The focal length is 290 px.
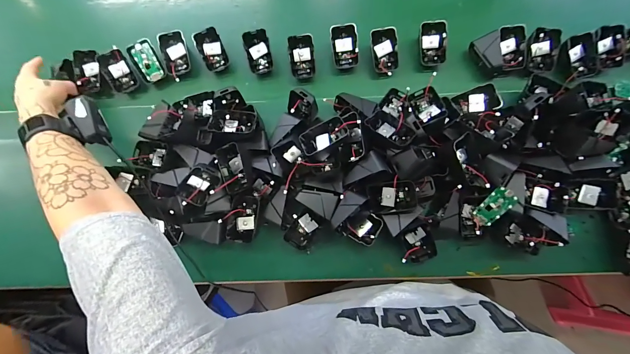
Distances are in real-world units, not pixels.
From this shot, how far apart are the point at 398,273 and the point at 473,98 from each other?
0.305 meters

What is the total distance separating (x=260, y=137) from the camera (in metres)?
0.456

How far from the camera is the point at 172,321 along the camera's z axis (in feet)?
0.710

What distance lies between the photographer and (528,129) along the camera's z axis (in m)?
0.415

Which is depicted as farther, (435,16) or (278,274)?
(435,16)

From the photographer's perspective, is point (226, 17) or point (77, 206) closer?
point (77, 206)

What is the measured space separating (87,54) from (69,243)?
39.0 cm

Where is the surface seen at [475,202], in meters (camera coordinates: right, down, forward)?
(0.242, 0.038, 0.440)

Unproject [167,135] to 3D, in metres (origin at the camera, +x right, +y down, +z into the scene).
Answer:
(-0.225, -0.064, 0.444)

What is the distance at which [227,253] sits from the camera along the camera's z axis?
1.509 feet

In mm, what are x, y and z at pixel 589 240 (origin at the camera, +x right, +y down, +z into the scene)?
(420, 98, 448)

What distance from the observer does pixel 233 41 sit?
0.532m

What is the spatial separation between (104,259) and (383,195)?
34.8 centimetres

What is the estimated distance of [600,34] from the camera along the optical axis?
0.474m

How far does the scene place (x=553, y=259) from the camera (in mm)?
436

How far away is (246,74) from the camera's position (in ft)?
1.747

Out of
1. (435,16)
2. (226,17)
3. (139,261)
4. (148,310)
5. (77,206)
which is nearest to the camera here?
(148,310)

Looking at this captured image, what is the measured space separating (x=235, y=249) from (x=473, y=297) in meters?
0.379

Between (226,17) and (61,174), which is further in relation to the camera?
(226,17)

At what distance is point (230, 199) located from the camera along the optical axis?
17.66 inches

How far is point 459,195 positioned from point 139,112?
576 millimetres

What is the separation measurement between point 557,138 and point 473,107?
0.128 meters

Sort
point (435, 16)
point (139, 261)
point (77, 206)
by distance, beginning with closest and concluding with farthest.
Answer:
point (139, 261) < point (77, 206) < point (435, 16)
